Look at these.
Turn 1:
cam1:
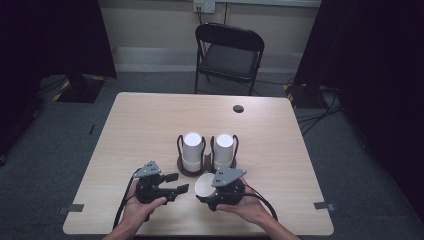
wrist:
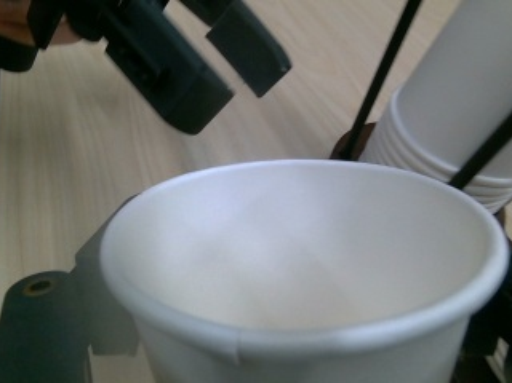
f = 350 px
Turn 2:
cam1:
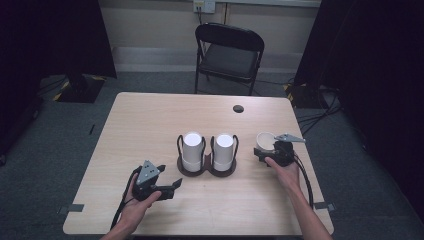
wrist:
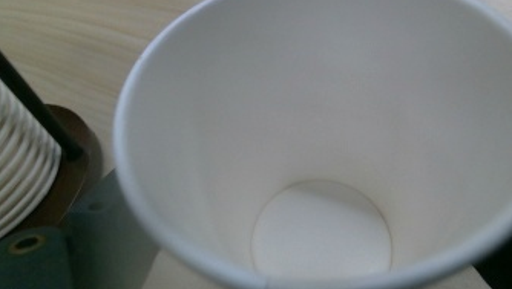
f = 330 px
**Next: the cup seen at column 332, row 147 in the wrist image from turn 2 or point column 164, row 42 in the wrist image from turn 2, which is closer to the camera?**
Point column 164, row 42 in the wrist image from turn 2 is nearer.

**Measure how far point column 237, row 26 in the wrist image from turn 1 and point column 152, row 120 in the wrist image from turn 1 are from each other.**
I'd say 10.8 cm.

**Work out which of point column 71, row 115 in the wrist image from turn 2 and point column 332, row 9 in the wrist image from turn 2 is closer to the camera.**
Pretty sure it's point column 332, row 9 in the wrist image from turn 2.

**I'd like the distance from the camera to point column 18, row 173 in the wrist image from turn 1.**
20.4 cm or so.

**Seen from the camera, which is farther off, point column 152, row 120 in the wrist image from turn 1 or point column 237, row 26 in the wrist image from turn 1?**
It's point column 152, row 120 in the wrist image from turn 1.

